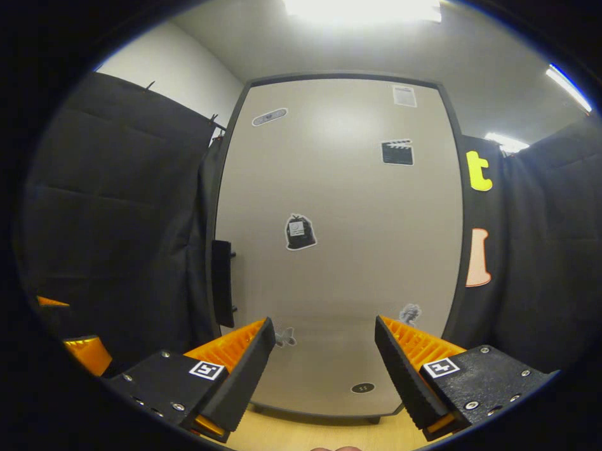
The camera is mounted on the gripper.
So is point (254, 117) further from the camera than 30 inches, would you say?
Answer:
No
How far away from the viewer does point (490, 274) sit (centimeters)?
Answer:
Around 57.0 centimeters
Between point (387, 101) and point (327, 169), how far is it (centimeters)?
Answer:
Around 17.4 centimeters
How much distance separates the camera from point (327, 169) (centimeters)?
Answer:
Around 26.4 centimeters
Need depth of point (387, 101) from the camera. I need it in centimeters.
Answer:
Around 24.8 centimeters
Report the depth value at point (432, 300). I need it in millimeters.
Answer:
Around 210 millimeters
